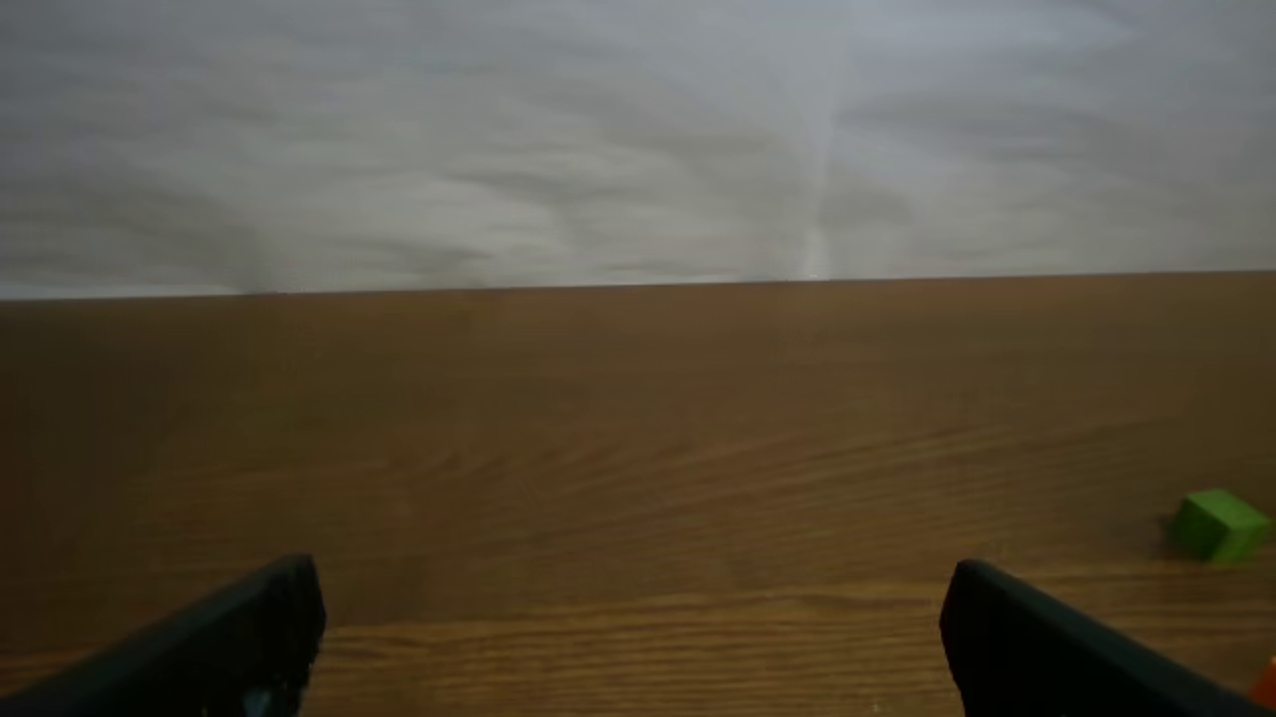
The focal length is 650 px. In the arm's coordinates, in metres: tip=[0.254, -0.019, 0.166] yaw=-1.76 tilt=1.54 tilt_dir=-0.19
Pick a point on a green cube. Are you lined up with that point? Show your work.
Green cube: at (1217, 522)
Where the gripper would land if it went straight down: below the picture
Offset right in the picture ≈ 0.300 m
Offset up in the picture ≈ 0.206 m
Picture right, in the arm's axes = (cos(yaw), sin(yaw)) = (cos(-1.76), sin(-1.76)) = (-0.188, -0.982)
Picture up, in the arm's axes = (-sin(yaw), cos(yaw)) = (0.982, -0.188)
Move = offset right × picture right + offset up × picture up = 0.300 × (-0.188, -0.982) + 0.206 × (0.982, -0.188) = (0.146, -0.333) m
New position = tip + move = (0.254, -0.019) + (0.146, -0.333) = (0.400, -0.352) m
Length of the move = √(0.146² + (-0.333)²) = 0.364 m
Lined up (within 0.02 m)? 0.364 ≥ 0.02, so no
